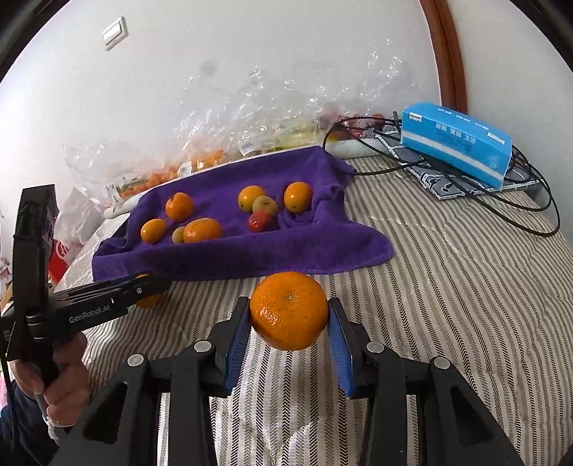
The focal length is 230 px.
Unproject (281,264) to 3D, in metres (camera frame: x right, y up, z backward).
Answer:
(-0.004, -0.026, -0.187)

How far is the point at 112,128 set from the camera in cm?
47.9

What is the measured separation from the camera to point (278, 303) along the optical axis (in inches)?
4.00

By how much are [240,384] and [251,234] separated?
114 mm

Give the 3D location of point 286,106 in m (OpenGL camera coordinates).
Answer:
(-0.001, 0.251, -0.405)

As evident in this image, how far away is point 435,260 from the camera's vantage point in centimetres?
15.8

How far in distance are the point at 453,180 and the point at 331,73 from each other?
0.358 meters

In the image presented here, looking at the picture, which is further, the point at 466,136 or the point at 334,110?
the point at 334,110

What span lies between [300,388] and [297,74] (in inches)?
21.19

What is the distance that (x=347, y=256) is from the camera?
0.174 metres

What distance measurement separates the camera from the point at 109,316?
0.110 meters

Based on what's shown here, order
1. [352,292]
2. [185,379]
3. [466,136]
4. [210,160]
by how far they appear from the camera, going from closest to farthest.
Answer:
1. [185,379]
2. [352,292]
3. [466,136]
4. [210,160]

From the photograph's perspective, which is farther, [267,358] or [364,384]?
[267,358]

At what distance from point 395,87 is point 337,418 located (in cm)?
55.6

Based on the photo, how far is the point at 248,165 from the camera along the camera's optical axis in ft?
1.163

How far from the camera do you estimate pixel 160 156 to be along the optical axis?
0.524 m

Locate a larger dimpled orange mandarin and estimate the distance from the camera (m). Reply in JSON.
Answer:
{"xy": [289, 311], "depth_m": 0.099}

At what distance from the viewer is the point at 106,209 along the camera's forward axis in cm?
47.9
